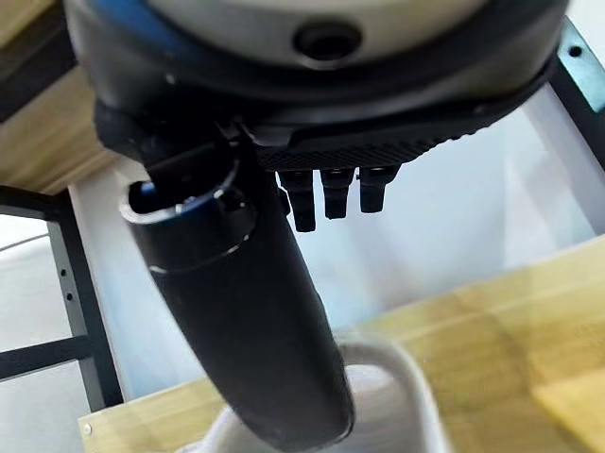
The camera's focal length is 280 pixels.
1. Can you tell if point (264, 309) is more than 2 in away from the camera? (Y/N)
Y
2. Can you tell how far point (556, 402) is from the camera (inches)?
Approx. 6.7 in
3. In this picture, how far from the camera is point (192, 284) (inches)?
Approx. 2.4 in
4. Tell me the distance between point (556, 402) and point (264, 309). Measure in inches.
Approx. 8.3 in
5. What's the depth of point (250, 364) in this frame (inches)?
Approx. 2.9 in
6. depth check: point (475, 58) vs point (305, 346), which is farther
Point (305, 346)
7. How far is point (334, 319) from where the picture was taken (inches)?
Approx. 12.0 in
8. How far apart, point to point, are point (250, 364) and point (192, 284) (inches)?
Approx. 1.1 in
